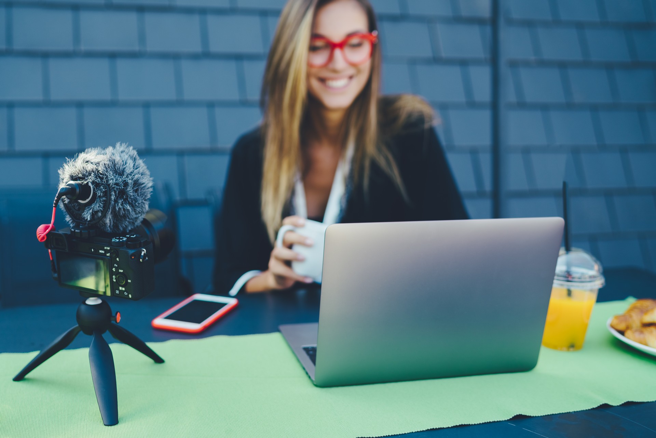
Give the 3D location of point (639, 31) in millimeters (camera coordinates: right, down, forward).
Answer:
(1538, -922, 2400)

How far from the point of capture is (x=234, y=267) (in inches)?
60.3

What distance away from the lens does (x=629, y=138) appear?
243 cm

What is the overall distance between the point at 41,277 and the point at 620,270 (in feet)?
5.46

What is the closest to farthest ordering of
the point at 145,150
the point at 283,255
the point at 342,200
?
1. the point at 283,255
2. the point at 342,200
3. the point at 145,150

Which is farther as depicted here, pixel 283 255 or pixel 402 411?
pixel 283 255

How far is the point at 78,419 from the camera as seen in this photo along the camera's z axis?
1.99ft

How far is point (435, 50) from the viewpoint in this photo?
221 cm

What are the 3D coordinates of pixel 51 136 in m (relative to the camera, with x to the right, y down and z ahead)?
(-1.07, -0.32, 1.88)

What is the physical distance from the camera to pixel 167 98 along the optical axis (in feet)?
6.44

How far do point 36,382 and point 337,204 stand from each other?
108cm

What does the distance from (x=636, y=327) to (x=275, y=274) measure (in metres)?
0.73

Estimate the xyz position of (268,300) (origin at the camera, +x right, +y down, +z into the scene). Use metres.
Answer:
(-0.14, 0.18, 1.10)

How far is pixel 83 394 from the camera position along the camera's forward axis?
67cm

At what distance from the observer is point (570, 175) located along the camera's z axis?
93.6 inches

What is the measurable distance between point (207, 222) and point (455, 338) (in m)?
1.52

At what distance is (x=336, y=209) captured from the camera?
164 centimetres

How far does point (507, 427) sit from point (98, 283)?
552 millimetres

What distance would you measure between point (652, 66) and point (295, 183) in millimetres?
2006

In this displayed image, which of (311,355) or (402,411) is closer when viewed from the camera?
(402,411)

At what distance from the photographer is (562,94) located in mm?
2340

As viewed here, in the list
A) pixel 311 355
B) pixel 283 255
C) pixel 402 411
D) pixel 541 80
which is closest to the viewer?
pixel 402 411

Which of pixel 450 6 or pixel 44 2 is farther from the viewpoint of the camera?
pixel 450 6
